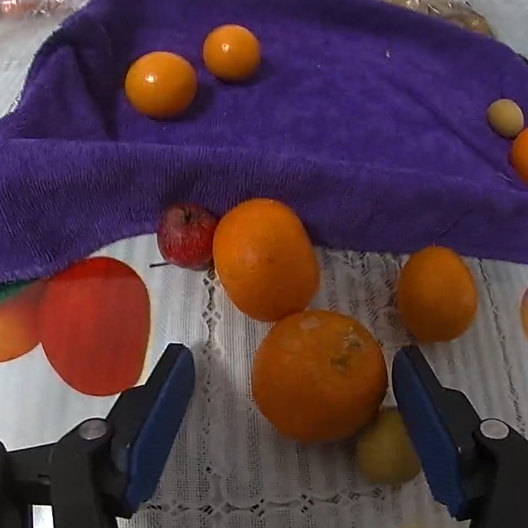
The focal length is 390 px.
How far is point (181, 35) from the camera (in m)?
0.223
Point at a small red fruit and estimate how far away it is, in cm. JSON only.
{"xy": [188, 225], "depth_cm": 13.0}
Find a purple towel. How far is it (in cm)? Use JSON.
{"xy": [361, 125], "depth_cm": 20.5}
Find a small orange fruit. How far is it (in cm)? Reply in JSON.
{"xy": [318, 378], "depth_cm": 10.0}
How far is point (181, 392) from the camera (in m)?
0.099
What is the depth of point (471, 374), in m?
0.142
